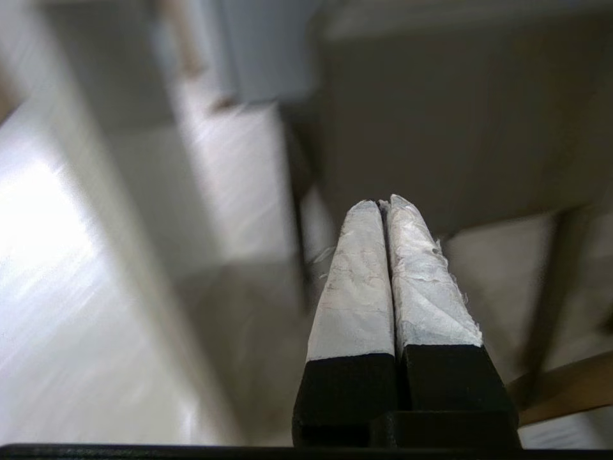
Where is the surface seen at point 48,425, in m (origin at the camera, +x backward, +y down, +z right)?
(-0.944, 0.426, -0.559)

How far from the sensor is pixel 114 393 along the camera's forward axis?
988mm

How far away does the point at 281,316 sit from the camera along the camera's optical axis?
1.11m

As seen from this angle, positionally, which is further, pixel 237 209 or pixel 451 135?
pixel 237 209

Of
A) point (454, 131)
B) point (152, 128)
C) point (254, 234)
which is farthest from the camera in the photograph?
point (254, 234)

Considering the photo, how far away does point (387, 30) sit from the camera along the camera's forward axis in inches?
12.47

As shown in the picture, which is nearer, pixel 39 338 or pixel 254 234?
pixel 39 338

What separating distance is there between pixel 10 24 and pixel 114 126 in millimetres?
147

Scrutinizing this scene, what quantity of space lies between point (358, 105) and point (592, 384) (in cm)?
89.6

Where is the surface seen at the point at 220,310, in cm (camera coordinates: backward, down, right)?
(-94.3, 18.1, -18.8)

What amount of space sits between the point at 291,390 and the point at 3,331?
32.29 inches

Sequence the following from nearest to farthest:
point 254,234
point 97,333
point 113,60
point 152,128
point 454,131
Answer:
point 454,131, point 113,60, point 152,128, point 97,333, point 254,234

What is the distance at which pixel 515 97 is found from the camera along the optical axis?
14.85 inches

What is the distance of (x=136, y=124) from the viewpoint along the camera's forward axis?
1.848 feet

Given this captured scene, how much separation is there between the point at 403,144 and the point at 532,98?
0.14m

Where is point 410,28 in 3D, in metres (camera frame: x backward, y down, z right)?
(-0.319, -0.157, 0.082)

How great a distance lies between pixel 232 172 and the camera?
172.7 cm

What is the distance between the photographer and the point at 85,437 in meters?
0.92

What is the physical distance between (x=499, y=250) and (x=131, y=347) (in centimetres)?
106.2

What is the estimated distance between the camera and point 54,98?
365mm

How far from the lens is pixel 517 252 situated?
1.19m

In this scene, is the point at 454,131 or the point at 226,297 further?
the point at 226,297

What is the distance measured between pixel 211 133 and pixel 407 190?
5.680ft
